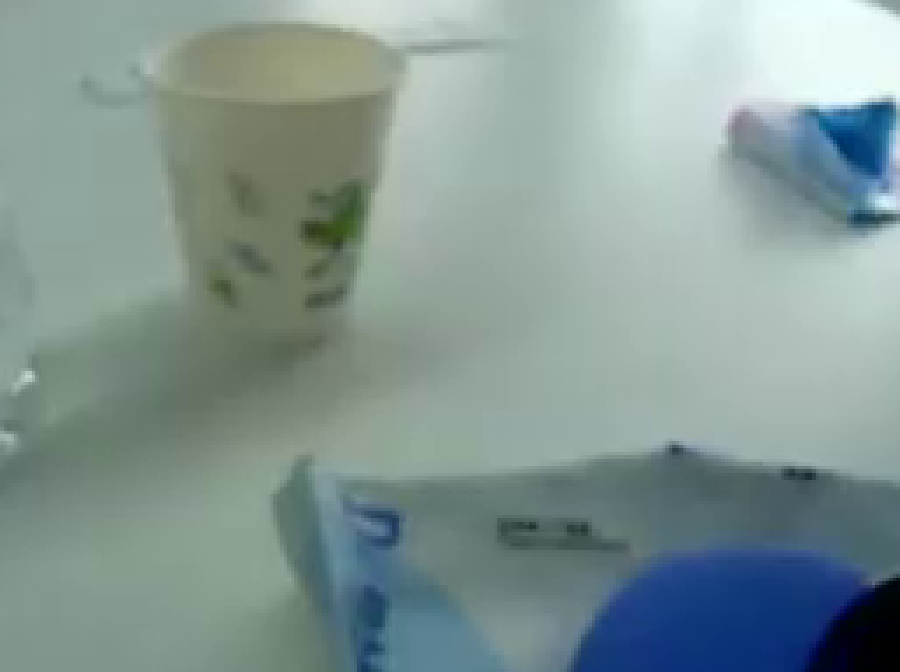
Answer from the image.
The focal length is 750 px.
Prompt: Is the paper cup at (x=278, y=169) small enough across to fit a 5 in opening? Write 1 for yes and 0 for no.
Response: 1

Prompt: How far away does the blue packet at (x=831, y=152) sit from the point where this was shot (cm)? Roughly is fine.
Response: It's 32 cm away.

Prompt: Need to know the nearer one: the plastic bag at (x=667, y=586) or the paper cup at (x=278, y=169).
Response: The plastic bag, it seems.

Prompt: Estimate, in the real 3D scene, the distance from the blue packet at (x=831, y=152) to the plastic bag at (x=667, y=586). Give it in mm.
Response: Looks like 309 mm.

